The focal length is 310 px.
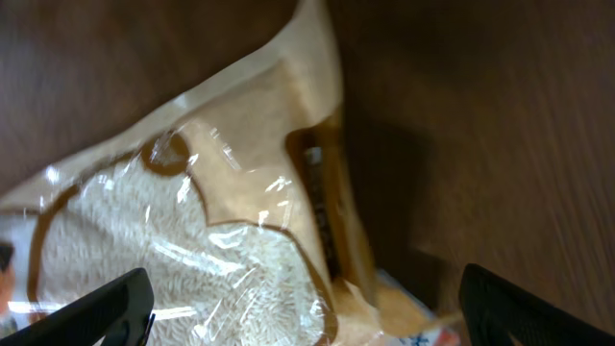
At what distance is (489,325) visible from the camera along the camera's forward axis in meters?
0.080

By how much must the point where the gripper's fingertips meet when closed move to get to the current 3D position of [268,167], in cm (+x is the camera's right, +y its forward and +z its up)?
(-1.7, 4.4, 3.6)

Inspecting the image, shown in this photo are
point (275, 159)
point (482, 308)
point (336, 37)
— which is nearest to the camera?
point (482, 308)

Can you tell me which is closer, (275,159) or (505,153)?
(275,159)

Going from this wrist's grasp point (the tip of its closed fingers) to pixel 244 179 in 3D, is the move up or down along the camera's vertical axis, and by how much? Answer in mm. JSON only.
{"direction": "up", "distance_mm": 31}

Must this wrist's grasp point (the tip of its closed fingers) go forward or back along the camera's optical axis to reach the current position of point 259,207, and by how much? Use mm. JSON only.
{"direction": "forward", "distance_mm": 46}

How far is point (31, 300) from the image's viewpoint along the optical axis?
13.9 centimetres

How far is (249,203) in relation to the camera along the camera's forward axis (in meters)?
0.142

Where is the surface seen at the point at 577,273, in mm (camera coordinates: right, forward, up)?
(164, 188, -61)

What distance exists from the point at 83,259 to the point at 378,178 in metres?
0.150

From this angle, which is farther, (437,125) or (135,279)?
(437,125)

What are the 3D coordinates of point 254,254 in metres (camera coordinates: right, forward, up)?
(-0.025, 0.145, -0.037)

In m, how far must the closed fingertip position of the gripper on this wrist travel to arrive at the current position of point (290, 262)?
0.048

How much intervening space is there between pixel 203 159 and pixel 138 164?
1.25 inches

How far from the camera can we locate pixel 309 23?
0.155 m

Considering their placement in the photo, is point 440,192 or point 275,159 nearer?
point 275,159

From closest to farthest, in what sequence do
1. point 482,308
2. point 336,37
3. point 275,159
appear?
point 482,308, point 275,159, point 336,37

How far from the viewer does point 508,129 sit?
174mm

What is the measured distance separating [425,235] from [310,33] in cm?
12.4

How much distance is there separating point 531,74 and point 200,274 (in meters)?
0.206

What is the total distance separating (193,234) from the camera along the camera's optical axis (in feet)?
0.485

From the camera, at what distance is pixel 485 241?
179 mm

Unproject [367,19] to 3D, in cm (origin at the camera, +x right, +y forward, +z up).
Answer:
(3.0, 15.9, 7.9)

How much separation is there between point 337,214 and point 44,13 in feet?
0.535

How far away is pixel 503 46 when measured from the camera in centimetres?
16.9

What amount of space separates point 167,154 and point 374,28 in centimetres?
12.0

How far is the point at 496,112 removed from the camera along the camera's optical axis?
172mm
